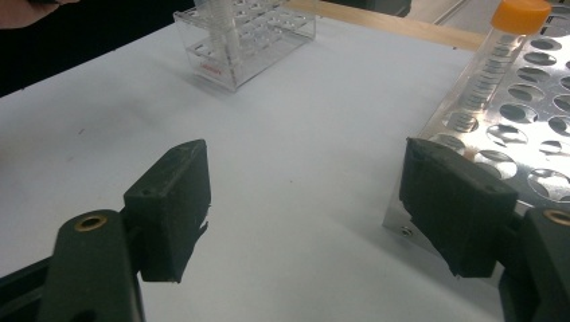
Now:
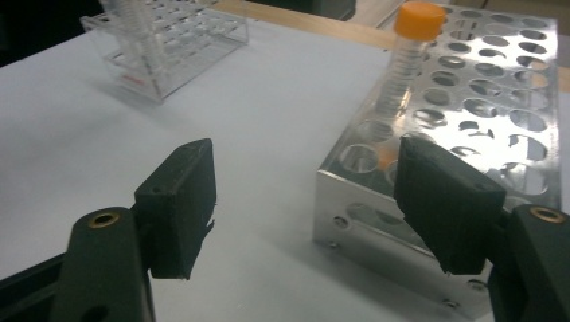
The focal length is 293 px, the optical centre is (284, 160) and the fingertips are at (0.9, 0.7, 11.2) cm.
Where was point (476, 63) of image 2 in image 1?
[567, 61]
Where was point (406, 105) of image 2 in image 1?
[492, 99]
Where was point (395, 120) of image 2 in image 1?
[480, 113]
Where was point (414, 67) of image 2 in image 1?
[507, 61]
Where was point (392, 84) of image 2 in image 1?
[481, 77]
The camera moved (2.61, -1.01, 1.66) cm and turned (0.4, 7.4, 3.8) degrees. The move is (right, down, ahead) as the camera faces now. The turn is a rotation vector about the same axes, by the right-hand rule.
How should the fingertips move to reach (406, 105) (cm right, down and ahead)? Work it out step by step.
Same point in image 1: (492, 99)
Lens distortion: small
With the camera's turn undone = (492, 99) rotated by (-0.4, -7.4, -3.8) degrees = (435, 94)
Disparity in x = 435 - 406 = 29 px
Pixels from centre = 435 - 284 = 151 px
Depth = (focal length × move right - pixels from centre × move ahead) / disparity = (293 × 2.61 - 151 × 1.66) / 29 = (764.73 - 250.66) / 29 = 514.07 / 29 = 17.7 cm
Right of the camera = (x - centre x) × depth / focal length = (406 - 284) × 17.7 / 293 = 7.4 cm
Down from the camera = (y - centre y) × depth / focal length = (105 - 160) × 17.7 / 293 = -3.3 cm
Offset = (right, down, depth) - fingertips = (7.4, -3.3, 17.7) - (0.9, 0.7, 11.2) = (6.5, -4.0, 6.5) cm
Between the fingers? no
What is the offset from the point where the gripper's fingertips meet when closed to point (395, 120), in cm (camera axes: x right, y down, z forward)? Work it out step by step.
Same point in image 1: (480, 113)
Lens distortion: small
With the camera's turn undone = (480, 113) rotated by (-0.4, -7.4, -3.8) degrees = (426, 108)
Disparity in x = 426 - 395 = 31 px
Pixels from centre = 426 - 284 = 142 px
Depth = (focal length × move right - pixels from centre × move ahead) / disparity = (293 × 2.61 - 142 × 1.66) / 31 = (764.73 - 235.72) / 31 = 529.01 / 31 = 17.1 cm
Right of the camera = (x - centre x) × depth / focal length = (395 - 284) × 17.1 / 293 = 6.5 cm
Down from the camera = (y - centre y) × depth / focal length = (120 - 160) × 17.1 / 293 = -2.3 cm
Offset = (right, down, depth) - fingertips = (6.5, -2.3, 17.1) - (0.9, 0.7, 11.2) = (5.6, -3.0, 5.9) cm
Between the fingers? no
